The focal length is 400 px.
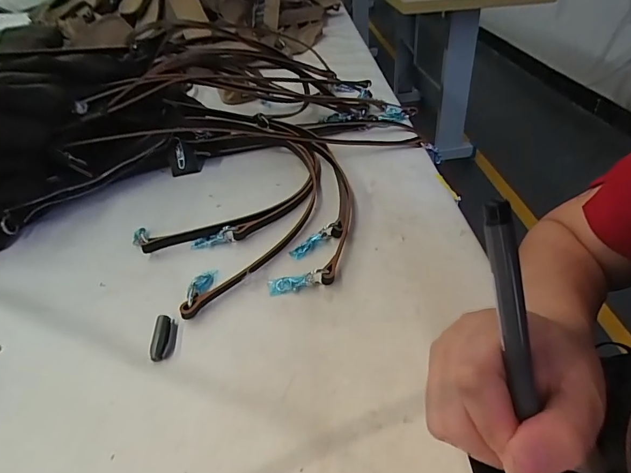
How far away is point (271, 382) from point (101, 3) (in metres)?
0.96

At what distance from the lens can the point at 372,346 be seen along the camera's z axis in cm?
31.3

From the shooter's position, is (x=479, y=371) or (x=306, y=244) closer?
(x=479, y=371)

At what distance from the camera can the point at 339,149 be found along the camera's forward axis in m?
0.54

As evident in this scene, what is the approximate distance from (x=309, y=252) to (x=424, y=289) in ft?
0.39

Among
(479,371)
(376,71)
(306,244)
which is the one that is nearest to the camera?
(479,371)

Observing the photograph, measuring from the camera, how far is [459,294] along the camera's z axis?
338mm

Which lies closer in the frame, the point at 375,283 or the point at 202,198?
the point at 375,283

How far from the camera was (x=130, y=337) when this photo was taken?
0.35m

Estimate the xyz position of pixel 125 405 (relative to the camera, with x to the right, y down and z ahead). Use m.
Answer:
(-0.135, 0.121, 0.299)

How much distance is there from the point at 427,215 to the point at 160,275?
28.2 centimetres

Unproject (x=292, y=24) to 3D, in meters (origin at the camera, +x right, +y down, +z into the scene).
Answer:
(-0.055, -0.541, 1.029)

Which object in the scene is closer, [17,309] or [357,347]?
[357,347]

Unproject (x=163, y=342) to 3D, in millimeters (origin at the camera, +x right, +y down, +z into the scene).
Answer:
(-121, 86, 334)

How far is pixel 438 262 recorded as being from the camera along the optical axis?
37.2 cm

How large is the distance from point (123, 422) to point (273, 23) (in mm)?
1103

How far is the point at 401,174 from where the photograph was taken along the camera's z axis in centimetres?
49.3

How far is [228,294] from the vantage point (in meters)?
0.37

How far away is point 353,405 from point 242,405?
0.254 ft

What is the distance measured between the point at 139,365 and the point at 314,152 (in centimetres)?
32.2

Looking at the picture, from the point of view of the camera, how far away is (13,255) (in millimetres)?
445

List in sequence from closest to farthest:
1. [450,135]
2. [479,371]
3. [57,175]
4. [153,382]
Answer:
[479,371]
[153,382]
[57,175]
[450,135]

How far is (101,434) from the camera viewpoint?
0.29 meters
